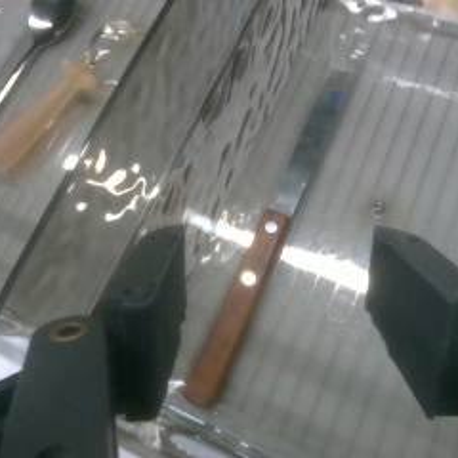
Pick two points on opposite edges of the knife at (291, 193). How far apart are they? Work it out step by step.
True size ≈ 19.8 cm
Edges: (195, 403), (349, 68)
Size in pixels = sqrt((349 - 195)^2 + (403 - 68)^2) = 369 px
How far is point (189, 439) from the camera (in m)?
0.133
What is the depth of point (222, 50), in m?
0.237
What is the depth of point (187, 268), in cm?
20.9
